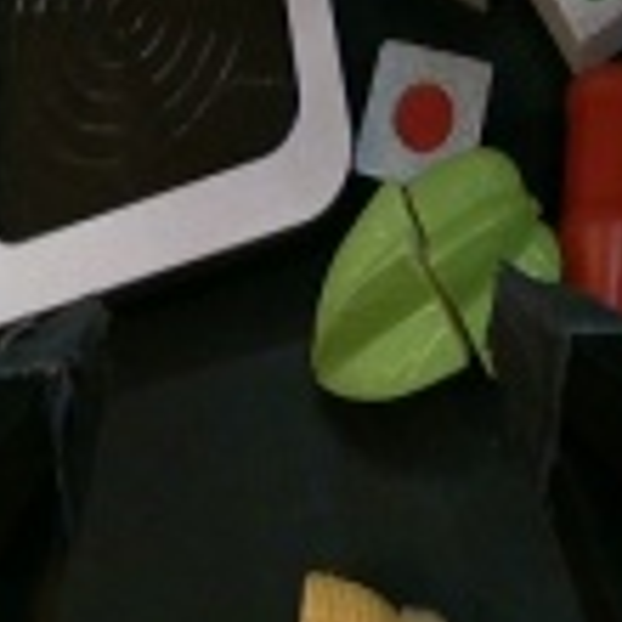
Q: distance between the husk seen at (426, 279) and the point at (534, 353)? Reply in plain English.
The distance of the husk seen at (426, 279) from the point at (534, 353) is about 12.1 cm.
Find the difference in distance from the camera, the point at (245, 76) versus the husk seen at (426, 279). Reply in plain English.
The depth offset of the point at (245, 76) relative to the husk seen at (426, 279) is 4.0 cm.
At what distance from the camera does the point at (534, 353) appear? Reply in plain English.
In camera coordinates, the point at (534, 353) has a depth of 13.3 cm.
